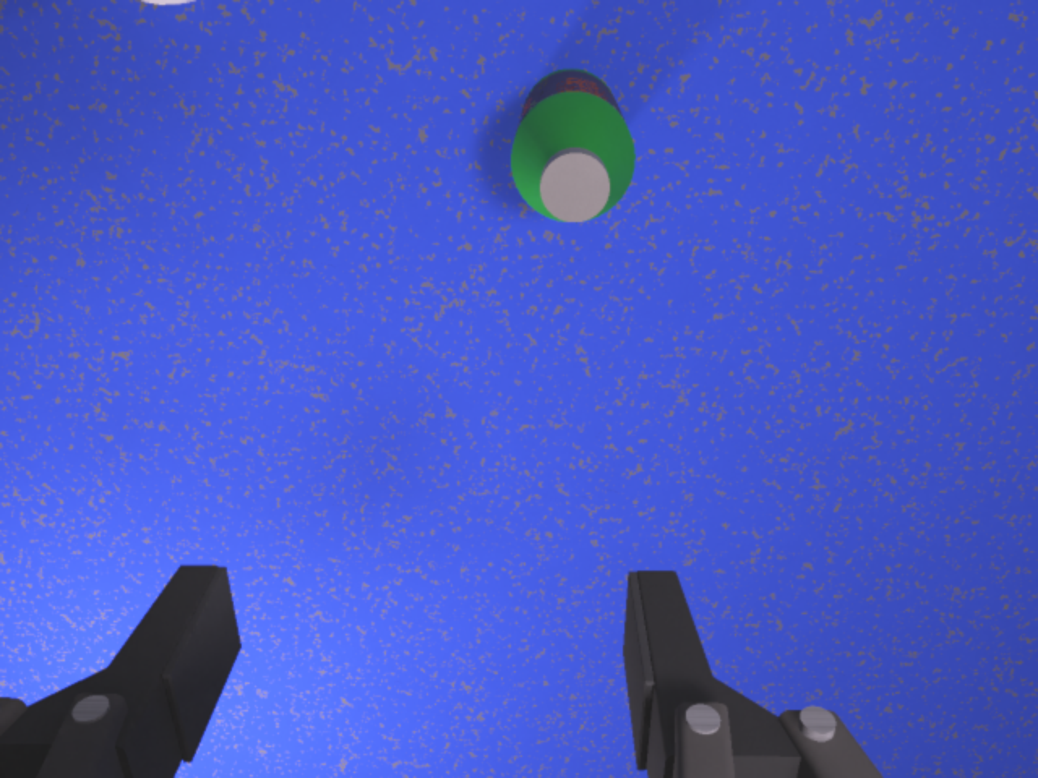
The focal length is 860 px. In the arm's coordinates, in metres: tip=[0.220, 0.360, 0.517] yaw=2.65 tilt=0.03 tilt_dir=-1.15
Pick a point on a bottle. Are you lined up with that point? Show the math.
Bottle: at (571, 133)
Where the gripper would land: (524, 146)
Error right in the image ≈ 0.028 m
Error up in the image ≈ 0.035 m
Image right, in the arm's axes = (cos(yaw), sin(yaw)) = (cos(2.65), sin(2.65)) = (-0.882, 0.472)
Image up, in the arm's axes = (-sin(yaw), cos(yaw)) = (-0.472, -0.882)
Move = error right × image right + error up × image up = 0.028 × (-0.882, 0.472) + 0.035 × (-0.472, -0.882) = (-0.041, -0.018) m
Target = tip + move = (0.220, 0.360) + (-0.041, -0.018) = (0.179, 0.342) m
Distance to move = √((-0.041)² + (-0.018)²) = 0.045 m
Lined up (within 0.02 m)? 0.045 ≥ 0.02, so no
